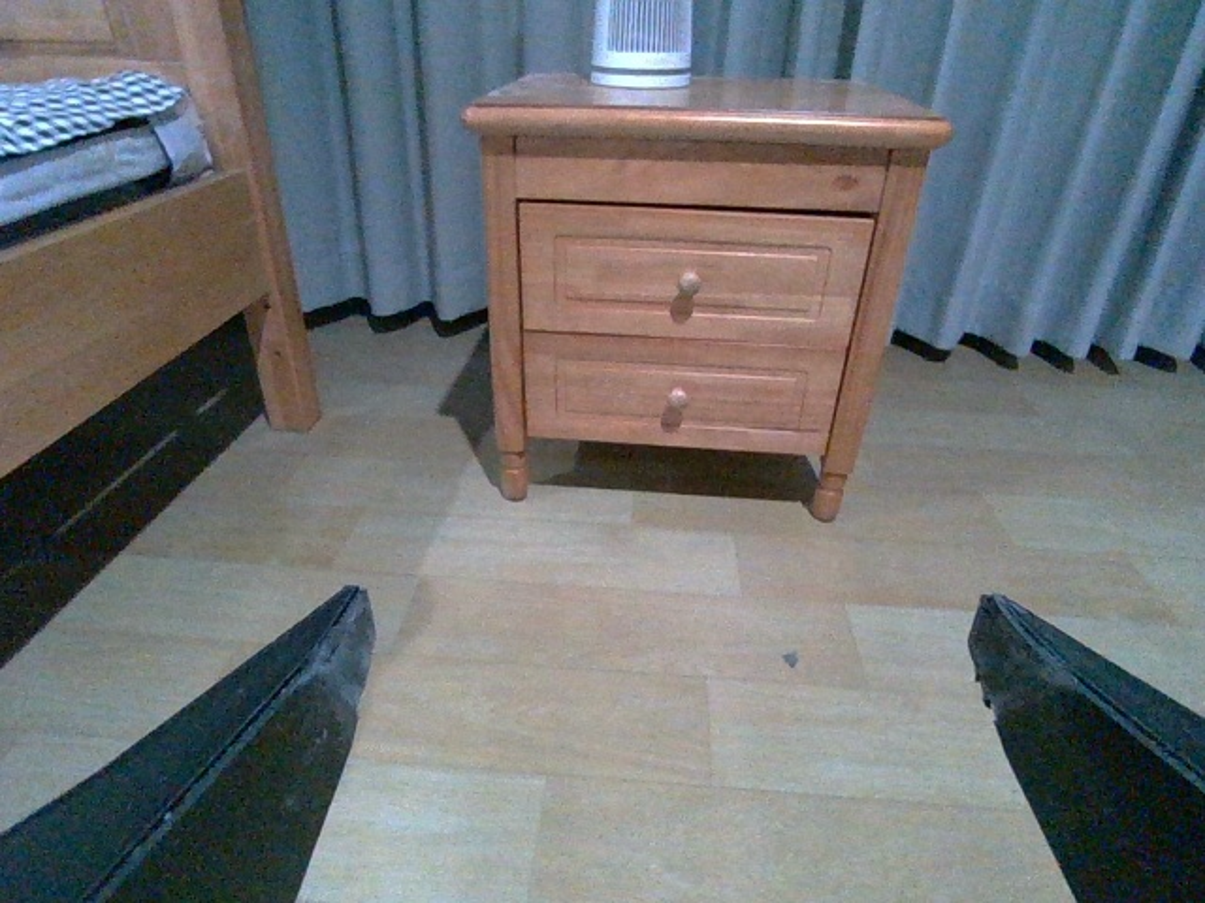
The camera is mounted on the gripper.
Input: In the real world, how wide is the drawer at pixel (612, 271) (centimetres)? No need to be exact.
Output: Around 14 centimetres across.
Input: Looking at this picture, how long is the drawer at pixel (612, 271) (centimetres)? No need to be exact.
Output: Best guess, 36 centimetres.
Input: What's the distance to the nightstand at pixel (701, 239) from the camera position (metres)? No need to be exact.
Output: I'd estimate 0.78 metres.
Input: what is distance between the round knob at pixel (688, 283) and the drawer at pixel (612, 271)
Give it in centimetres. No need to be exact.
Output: The distance is about 8 centimetres.
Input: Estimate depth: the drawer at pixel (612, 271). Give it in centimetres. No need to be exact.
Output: Somewhere near 81 centimetres.
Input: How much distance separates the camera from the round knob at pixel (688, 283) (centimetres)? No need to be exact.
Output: Depth: 80 centimetres.
